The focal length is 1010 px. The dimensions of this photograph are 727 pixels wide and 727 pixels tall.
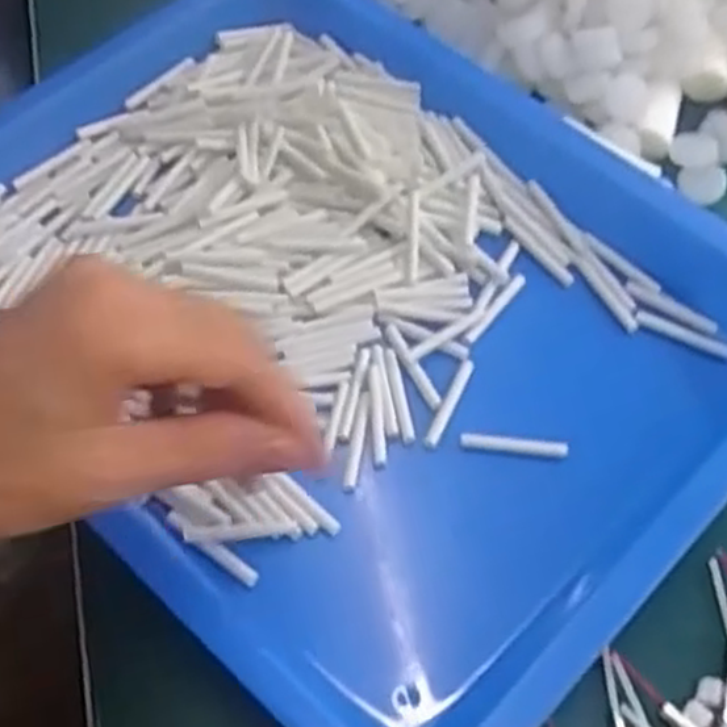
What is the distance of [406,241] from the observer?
42.5 cm

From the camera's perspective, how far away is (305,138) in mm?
443

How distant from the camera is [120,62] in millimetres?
455

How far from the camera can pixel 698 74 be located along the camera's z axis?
47.1 cm

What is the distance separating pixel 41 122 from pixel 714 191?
0.303 meters

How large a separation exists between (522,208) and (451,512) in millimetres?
144

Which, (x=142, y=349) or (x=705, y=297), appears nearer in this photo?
(x=142, y=349)

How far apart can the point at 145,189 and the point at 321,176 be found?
79 millimetres

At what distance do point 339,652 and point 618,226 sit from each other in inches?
8.51

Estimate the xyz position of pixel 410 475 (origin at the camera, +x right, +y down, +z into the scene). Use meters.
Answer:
(0.018, 0.042, 0.379)

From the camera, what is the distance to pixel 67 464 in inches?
10.11

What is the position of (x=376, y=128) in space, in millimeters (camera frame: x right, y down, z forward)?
(6, -105, 451)

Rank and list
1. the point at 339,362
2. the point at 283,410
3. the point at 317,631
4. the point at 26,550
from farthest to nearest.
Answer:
1. the point at 26,550
2. the point at 339,362
3. the point at 317,631
4. the point at 283,410

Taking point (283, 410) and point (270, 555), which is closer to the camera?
point (283, 410)

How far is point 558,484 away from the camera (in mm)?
380

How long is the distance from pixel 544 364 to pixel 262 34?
0.701 feet

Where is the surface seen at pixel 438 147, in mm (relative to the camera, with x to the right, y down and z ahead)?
(33, -96, 450)

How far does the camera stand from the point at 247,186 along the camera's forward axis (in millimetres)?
435

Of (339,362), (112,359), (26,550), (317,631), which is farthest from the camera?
(26,550)

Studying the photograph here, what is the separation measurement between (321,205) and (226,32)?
111 millimetres

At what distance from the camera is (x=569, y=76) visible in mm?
472

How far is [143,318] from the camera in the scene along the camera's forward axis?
257mm
